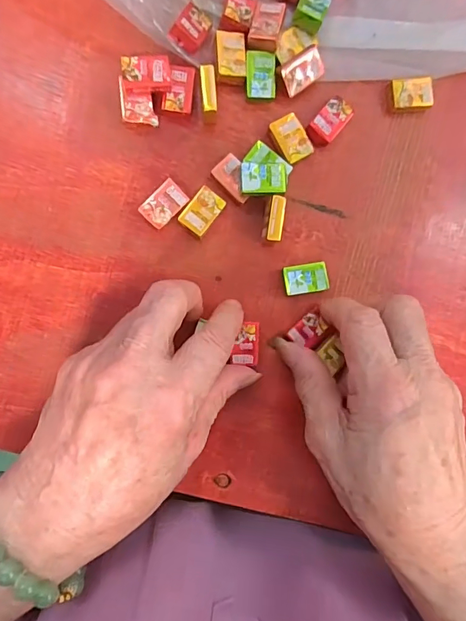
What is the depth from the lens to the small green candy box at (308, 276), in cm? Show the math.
Opposite edges: (283, 282), (328, 275)
Physical span across the line of sight ~ 2.7 cm
Span in the image = sqrt((328 - 283)**2 + (282 - 275)**2) = 46 px
Focal length ~ 430 px
Depth = focal length * physical span / span in the image = 430 * 2.7 / 46 = 25.2 cm
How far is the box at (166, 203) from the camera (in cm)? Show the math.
Opposite edges: (180, 187), (147, 221)
Physical span across the line of sight ~ 2.6 cm
Span in the image = sqrt((180 - 147)**2 + (221 - 187)**2) = 47 px
Depth = focal length * physical span / span in the image = 430 * 2.6 / 47 = 23.8 cm
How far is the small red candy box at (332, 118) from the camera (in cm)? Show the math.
Opposite edges: (346, 102), (313, 141)
Physical span across the line of sight ~ 3.0 cm
Span in the image = sqrt((346 - 313)**2 + (141 - 102)**2) = 51 px
Depth = focal length * physical span / span in the image = 430 * 3.0 / 51 = 25.3 cm
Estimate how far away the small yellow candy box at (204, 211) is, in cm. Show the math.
Opposite edges: (216, 193), (187, 229)
Physical span across the line of sight ~ 2.6 cm
Span in the image = sqrt((216 - 187)**2 + (229 - 193)**2) = 46 px
Depth = focal length * physical span / span in the image = 430 * 2.6 / 46 = 24.3 cm
